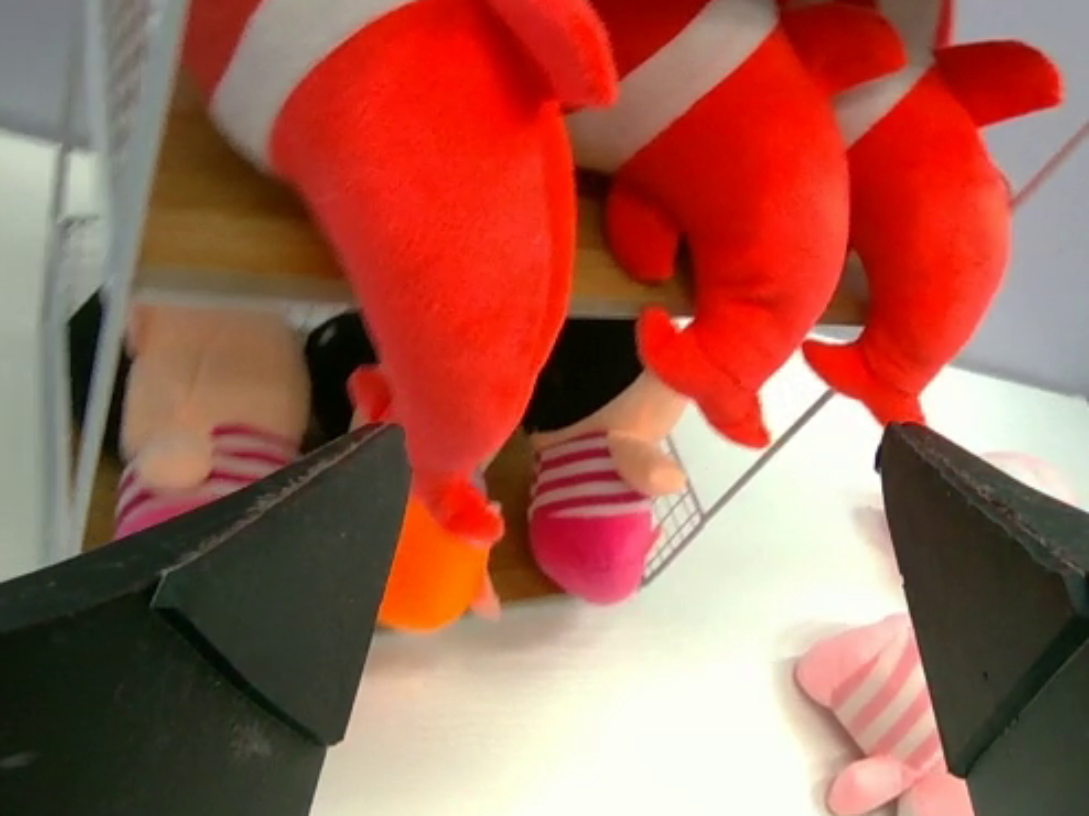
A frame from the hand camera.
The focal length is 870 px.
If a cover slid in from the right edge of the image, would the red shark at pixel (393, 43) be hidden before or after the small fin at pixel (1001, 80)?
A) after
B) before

A)

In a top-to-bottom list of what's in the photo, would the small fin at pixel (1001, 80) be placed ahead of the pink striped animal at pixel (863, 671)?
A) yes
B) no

A)

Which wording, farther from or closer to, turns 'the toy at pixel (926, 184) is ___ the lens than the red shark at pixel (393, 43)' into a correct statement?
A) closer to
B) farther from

B)

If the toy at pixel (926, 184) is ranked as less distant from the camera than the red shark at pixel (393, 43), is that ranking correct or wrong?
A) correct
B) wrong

B)

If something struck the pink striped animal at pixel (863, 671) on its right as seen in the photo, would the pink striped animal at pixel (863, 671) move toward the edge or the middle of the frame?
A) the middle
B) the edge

A)

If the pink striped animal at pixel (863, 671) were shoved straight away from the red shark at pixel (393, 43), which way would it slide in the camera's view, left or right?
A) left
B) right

B)

